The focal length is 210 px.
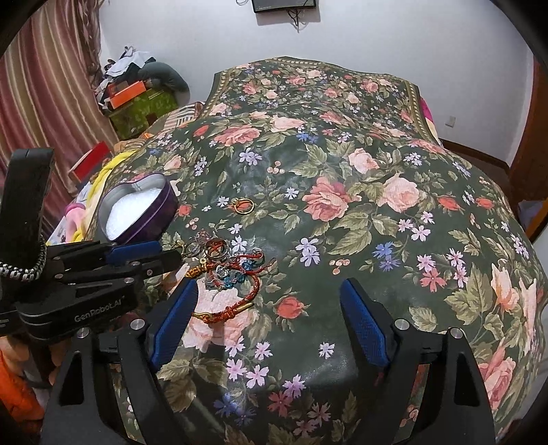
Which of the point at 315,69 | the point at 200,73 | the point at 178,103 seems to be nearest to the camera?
the point at 315,69

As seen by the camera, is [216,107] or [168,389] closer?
[168,389]

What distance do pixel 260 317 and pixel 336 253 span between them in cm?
7.1

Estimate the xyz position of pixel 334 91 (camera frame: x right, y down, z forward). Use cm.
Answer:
(20.2, -40.4, 51.9)

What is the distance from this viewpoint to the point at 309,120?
305 mm

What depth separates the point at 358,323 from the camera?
80 mm

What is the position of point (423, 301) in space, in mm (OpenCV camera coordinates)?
(84, 40, 85)

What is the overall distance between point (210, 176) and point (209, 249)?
10.4cm

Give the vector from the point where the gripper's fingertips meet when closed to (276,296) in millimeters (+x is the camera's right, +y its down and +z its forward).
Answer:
(6, 14, 16)

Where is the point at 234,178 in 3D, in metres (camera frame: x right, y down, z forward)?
(-0.037, -0.054, 0.233)

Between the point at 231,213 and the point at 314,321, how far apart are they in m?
0.135

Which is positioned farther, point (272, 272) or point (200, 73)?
point (200, 73)

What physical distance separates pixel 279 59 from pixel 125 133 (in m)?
1.411

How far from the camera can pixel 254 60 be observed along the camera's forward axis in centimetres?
114.8

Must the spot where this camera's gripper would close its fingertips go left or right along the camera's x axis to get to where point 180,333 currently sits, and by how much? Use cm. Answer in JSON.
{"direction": "left", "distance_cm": 4.0}

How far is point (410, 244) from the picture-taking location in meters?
0.115

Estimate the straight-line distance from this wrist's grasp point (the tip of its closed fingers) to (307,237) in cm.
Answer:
6.2

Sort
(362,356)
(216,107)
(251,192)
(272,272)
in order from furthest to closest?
(216,107) > (251,192) > (272,272) > (362,356)

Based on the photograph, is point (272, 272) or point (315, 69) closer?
point (272, 272)

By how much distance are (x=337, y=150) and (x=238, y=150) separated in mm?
115

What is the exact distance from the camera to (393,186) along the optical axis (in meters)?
0.163

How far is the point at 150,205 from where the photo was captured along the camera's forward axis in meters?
0.190

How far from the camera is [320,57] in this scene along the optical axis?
103.1 cm

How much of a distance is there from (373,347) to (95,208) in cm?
46.3

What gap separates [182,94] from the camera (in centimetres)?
144.6

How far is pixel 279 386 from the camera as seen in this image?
94mm

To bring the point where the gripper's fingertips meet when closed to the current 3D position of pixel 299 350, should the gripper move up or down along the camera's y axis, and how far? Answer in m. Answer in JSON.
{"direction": "down", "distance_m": 0.037}
